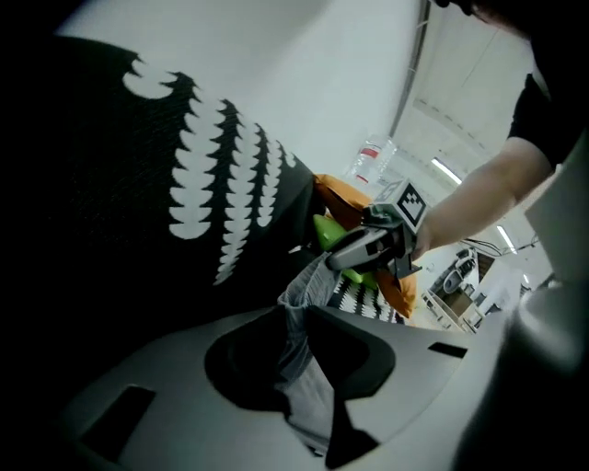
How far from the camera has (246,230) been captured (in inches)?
8.88

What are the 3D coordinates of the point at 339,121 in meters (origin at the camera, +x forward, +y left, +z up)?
(0.458, -0.174, 0.467)

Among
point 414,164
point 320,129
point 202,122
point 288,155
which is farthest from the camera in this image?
point 414,164

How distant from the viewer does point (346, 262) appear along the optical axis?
188mm

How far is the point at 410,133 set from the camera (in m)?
2.14

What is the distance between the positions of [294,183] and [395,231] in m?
0.25

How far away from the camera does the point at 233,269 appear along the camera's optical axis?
236 mm

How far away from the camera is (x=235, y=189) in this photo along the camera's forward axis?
177mm

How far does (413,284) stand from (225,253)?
1.555ft

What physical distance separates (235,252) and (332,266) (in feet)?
0.52

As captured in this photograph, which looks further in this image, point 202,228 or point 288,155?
point 288,155

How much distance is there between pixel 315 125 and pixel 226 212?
1.277ft

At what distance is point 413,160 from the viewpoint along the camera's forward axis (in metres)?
2.87

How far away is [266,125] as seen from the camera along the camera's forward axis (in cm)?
23.6

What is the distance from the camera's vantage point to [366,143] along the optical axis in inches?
38.30

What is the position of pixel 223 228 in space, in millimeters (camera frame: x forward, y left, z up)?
(180, 102, 11)

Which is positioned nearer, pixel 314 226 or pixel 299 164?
pixel 299 164

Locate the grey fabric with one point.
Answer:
(300,300)
